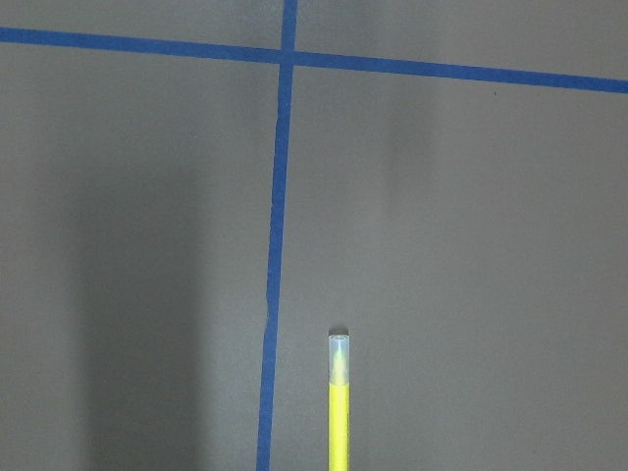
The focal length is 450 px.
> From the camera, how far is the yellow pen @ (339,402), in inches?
13.9 inches or so.
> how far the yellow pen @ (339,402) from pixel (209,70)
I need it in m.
Best guess: 0.270 meters.
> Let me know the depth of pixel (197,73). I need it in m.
It's about 0.329 meters away.
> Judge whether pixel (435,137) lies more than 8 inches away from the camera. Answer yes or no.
Yes
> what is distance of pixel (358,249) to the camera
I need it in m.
0.347 meters.
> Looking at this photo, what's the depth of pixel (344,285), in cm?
I'd estimate 34.8 centimeters.
